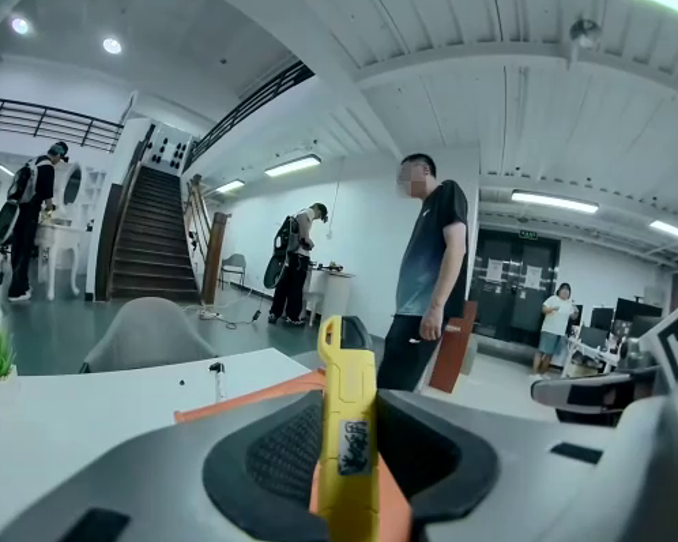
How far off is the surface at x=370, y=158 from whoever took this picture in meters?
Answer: The z-distance from the camera to the surface at x=370, y=158 is 2.9 metres.
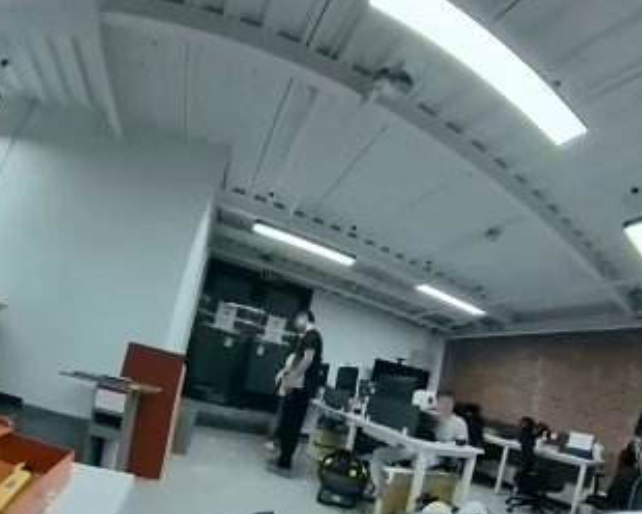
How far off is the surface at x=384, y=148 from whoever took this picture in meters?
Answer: The z-distance from the camera to the surface at x=384, y=148 is 2.6 metres.
